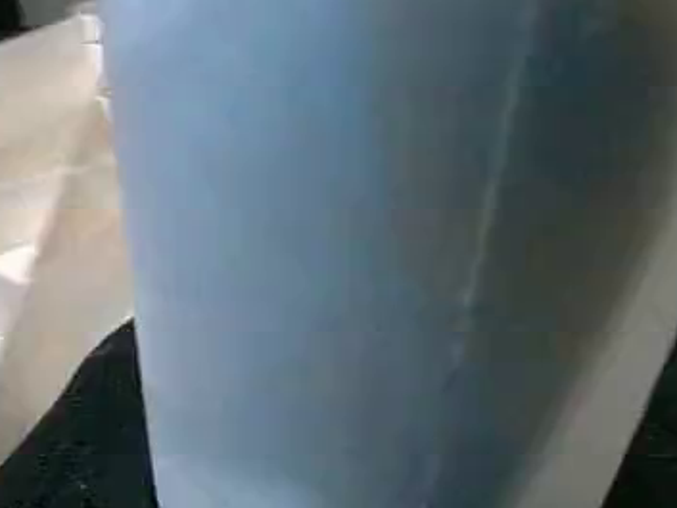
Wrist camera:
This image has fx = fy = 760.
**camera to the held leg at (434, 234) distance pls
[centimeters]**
4.5 centimeters

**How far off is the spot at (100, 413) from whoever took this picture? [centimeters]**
7.6 centimeters

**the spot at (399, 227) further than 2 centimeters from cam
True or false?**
true

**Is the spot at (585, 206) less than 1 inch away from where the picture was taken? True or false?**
false

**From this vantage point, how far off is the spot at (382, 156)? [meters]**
0.042 meters

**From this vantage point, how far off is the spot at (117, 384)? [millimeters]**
79 millimeters

